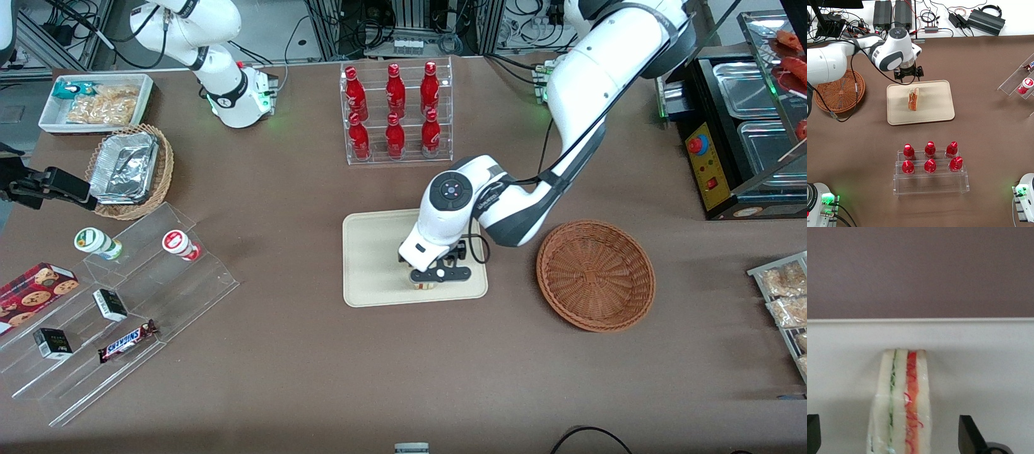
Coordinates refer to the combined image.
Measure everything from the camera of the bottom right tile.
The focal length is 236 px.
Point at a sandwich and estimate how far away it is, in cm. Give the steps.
Location: (900, 419)
Opposite edges: (869, 416), (930, 419)
Span in pixels = √((930 - 869)² + (419 - 416)²) = 61 px
Real span ≈ 5.4 cm
Distance from the camera = focal length · real span / span in pixels = 236 · 5.4 / 61 = 20.9 cm
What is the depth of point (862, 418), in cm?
27.3
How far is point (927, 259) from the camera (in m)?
0.260
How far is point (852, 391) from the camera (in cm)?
26.9
